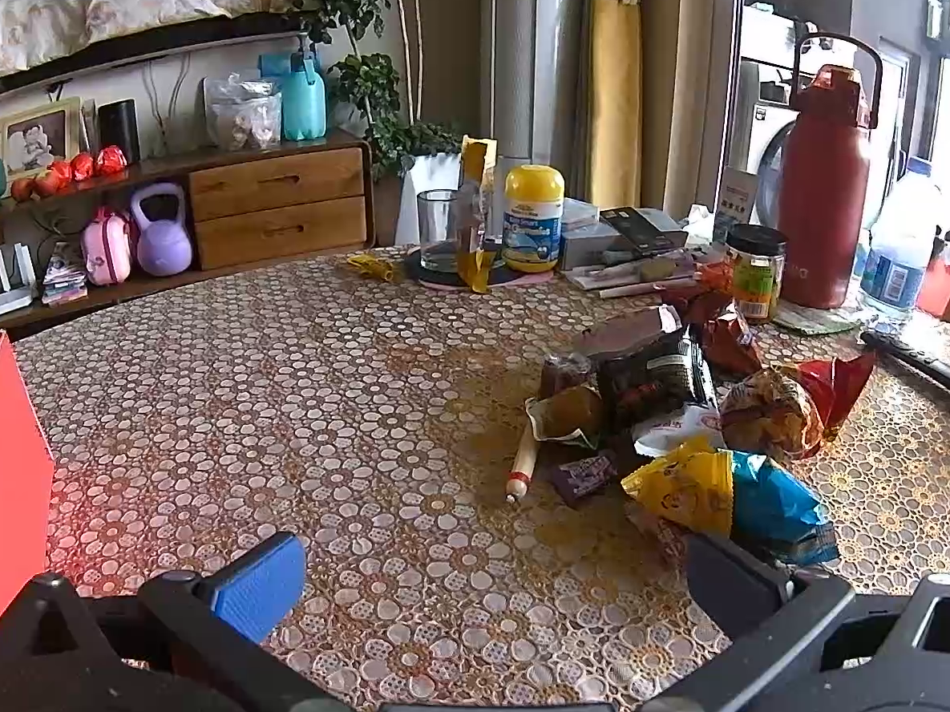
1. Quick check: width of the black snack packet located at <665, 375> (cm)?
4.2 centimeters.
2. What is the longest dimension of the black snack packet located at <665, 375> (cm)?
6.9 centimeters.
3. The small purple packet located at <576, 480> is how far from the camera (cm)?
33.5 centimeters.
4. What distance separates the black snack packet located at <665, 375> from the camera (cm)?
34.0 centimeters.
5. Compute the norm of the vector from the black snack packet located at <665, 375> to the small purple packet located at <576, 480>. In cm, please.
8.0 centimeters.
